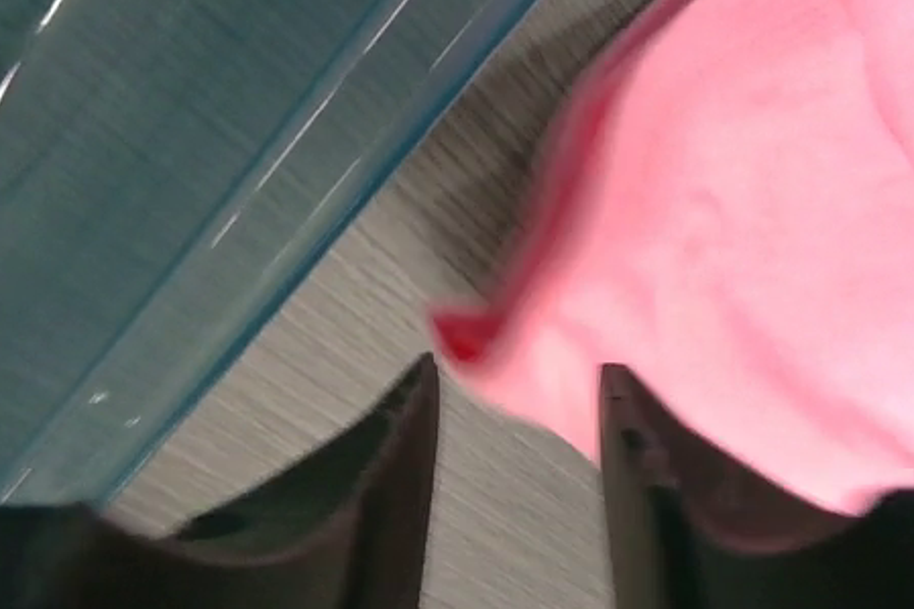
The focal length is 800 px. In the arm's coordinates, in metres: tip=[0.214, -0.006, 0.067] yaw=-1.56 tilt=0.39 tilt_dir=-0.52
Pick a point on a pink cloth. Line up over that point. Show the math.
Pink cloth: at (862, 200)
Going straight down, the gripper lands at: (476, 228)
Offset right in the image ≈ 0.105 m
Offset up in the image ≈ -0.001 m
Image right, in the arm's axes = (cos(yaw), sin(yaw)) = (cos(-1.56), sin(-1.56)) = (0.011, -1.000)
Image up, in the arm's axes = (-sin(yaw), cos(yaw)) = (1.000, 0.011)
Move = offset right · image right + offset up · image up = 0.105 · (0.011, -1.000) + (-0.001) · (1.000, 0.011) = (0.000, -0.105) m
Goal = tip + move = (0.214, -0.006) + (0.000, -0.105) = (0.214, -0.111) m
Distance to move = √(0.000² + (-0.105)²) = 0.105 m
Lined up before the move (within 0.02 m)? 0.105 ≥ 0.02, so no
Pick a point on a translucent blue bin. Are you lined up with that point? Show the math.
Translucent blue bin: at (184, 9)
Going straight down, the gripper lands at: (476, 228)
Offset right in the image ≈ -0.057 m
Offset up in the image ≈ 0.057 m
Image right, in the arm's axes = (cos(yaw), sin(yaw)) = (cos(-1.56), sin(-1.56)) = (0.011, -1.000)
Image up, in the arm's axes = (-sin(yaw), cos(yaw)) = (1.000, 0.011)
Move = offset right · image right + offset up · image up = -0.057 · (0.011, -1.000) + 0.057 · (1.000, 0.011) = (0.056, 0.058) m
Goal = tip + move = (0.214, -0.006) + (0.056, 0.058) = (0.270, 0.052) m
Distance to move = √(0.056² + 0.058²) = 0.081 m
Lined up (within 0.02 m)? 0.081 ≥ 0.02, so no
